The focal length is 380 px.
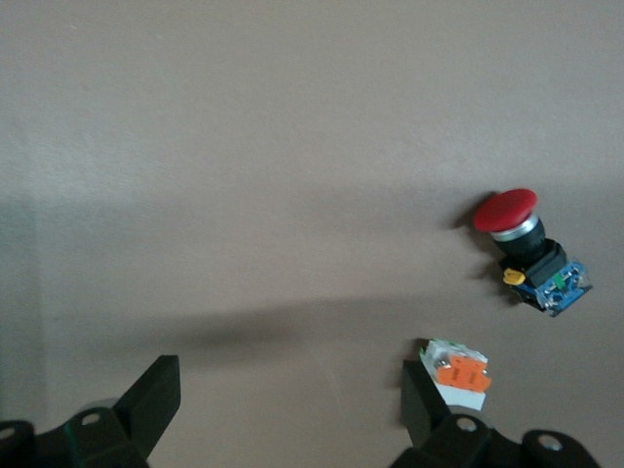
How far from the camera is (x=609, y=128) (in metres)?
0.254

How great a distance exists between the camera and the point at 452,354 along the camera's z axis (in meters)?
0.235

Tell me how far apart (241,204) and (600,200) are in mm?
245

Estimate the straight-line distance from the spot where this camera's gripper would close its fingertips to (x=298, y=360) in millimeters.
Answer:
88

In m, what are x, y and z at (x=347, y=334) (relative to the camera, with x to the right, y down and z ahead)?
(0.022, 0.064, 0.252)

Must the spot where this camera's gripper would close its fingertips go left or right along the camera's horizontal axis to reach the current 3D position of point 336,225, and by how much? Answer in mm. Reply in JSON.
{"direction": "right", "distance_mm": 24}

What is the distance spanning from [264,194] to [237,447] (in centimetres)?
17.1

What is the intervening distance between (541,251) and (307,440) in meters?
0.196

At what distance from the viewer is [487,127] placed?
24.4 centimetres

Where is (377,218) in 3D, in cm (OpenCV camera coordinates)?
(4.0, -1.2, 24.4)

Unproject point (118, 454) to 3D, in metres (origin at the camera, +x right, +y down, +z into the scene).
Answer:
(-0.044, 0.048, 0.084)

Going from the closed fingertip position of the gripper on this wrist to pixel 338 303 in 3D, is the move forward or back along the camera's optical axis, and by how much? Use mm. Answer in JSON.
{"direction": "forward", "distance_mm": 84}

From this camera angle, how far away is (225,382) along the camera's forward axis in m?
0.247

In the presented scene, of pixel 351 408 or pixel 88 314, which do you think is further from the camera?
pixel 351 408

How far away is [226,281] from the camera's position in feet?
0.785

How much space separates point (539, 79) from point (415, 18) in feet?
0.299

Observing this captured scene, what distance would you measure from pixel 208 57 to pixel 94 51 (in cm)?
6.4

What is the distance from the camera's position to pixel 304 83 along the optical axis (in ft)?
0.751

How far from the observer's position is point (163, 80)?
0.221m

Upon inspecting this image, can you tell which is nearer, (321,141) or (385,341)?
(321,141)

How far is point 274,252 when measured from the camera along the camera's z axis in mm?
240

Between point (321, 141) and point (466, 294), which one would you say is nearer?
point (321, 141)

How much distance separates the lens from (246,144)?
0.755 ft

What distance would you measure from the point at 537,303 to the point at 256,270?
182mm

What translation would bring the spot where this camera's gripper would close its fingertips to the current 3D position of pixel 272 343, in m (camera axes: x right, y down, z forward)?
(-0.018, 0.007, 0.083)
